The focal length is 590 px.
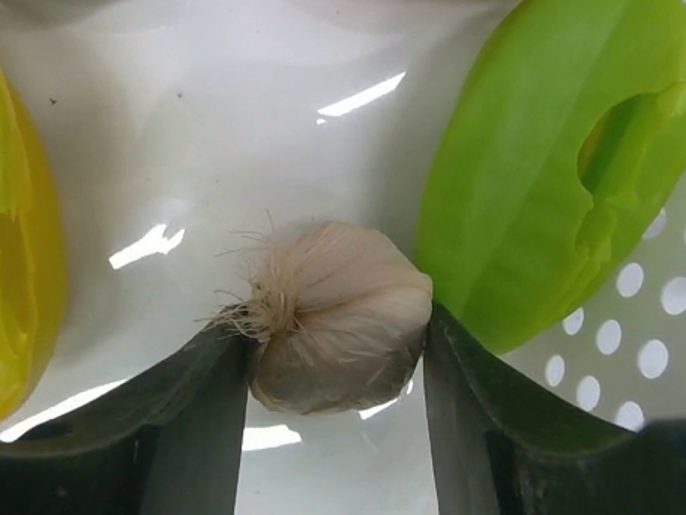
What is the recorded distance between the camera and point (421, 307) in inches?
5.06

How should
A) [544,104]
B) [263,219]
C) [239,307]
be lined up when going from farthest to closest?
[263,219]
[239,307]
[544,104]

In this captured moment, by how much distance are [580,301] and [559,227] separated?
2.0 centimetres

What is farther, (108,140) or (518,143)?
(108,140)

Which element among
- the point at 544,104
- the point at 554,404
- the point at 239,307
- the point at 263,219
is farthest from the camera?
the point at 263,219

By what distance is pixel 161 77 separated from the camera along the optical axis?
152 millimetres

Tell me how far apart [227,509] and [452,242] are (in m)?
0.072

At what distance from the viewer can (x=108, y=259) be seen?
6.21 inches

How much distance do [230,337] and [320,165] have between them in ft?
0.197

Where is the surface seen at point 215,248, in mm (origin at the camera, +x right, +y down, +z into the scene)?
(-35, -2, 161)

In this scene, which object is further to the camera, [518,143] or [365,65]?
[365,65]

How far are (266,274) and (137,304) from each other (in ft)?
0.149

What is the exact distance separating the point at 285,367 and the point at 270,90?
0.240 feet

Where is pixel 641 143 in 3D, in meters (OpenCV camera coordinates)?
(0.064, -0.024, 0.122)

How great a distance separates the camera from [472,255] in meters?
0.131

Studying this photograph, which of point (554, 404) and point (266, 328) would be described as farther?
point (266, 328)

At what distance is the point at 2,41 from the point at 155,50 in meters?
0.036

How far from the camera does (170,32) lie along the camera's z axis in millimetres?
151

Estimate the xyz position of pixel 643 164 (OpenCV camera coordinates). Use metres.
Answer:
(0.065, -0.020, 0.124)

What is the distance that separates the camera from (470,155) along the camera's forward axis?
127 millimetres

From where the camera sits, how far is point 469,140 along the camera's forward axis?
127mm

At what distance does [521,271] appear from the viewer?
0.423 feet

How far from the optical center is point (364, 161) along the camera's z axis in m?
0.163
